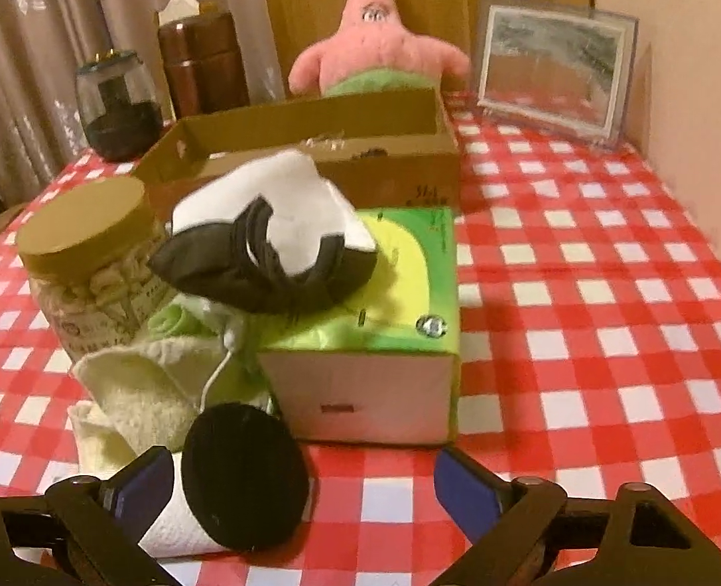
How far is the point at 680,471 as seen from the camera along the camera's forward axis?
23.1cm

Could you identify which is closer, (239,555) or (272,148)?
(239,555)

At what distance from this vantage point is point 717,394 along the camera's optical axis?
267 millimetres

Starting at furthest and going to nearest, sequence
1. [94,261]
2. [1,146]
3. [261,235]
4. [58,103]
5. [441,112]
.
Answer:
[1,146] > [58,103] > [441,112] > [94,261] > [261,235]

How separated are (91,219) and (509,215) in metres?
0.351

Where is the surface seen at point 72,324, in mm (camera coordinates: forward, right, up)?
(264, -173, -16)

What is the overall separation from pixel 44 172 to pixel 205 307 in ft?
6.647

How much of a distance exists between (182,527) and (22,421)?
190 mm

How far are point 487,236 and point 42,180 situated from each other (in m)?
2.062

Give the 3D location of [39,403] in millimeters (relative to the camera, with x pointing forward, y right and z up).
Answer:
(318, -246, -82)

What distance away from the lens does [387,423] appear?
0.254 metres

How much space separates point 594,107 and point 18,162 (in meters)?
2.202

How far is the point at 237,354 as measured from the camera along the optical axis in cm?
27.6

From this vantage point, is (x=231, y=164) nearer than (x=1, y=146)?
Yes

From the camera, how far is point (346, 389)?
0.240 m

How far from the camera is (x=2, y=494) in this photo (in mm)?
251

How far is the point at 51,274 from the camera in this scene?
24.3 centimetres

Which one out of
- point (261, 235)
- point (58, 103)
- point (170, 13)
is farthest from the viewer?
point (58, 103)

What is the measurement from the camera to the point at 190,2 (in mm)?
1065

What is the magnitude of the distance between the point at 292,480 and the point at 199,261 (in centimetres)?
12.2

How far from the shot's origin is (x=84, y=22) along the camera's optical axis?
1.338 m

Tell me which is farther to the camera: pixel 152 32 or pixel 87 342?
pixel 152 32

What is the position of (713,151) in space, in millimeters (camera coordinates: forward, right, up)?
(382, 349, 145)
